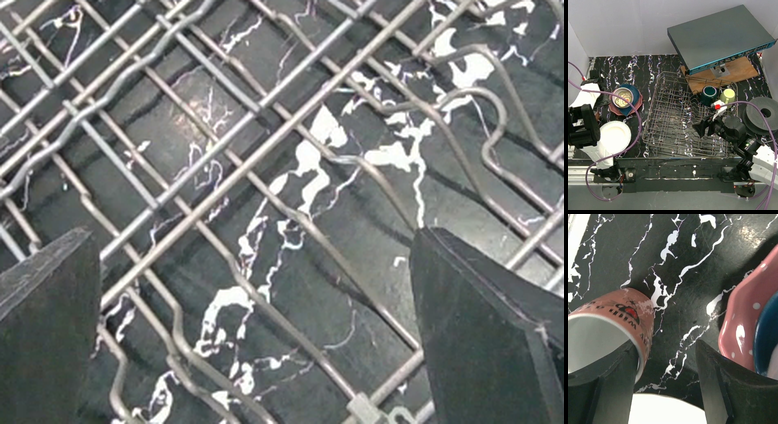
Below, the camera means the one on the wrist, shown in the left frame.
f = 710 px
1. The spot at pixel (x=169, y=230) is how far from the camera?
30.4 cm.
2. The dish rack at (x=226, y=77) is how far from the camera?
31.2 cm.
3. The spot at pixel (x=246, y=61) is how far from the camera?
31.8 cm.
4. The spot at pixel (x=54, y=383) is how far from the camera?
11.7 cm.
5. The spot at pixel (x=147, y=107) is how far from the camera?
32.4 cm.
